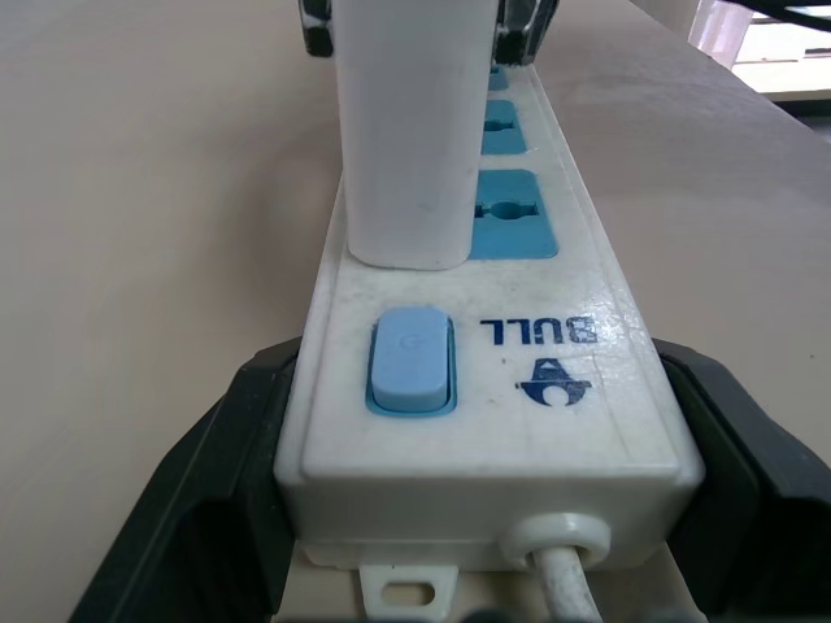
gripper opening for the blue rocker switch ... 1.2 cm
camera depth of the charger ... 7.4 cm
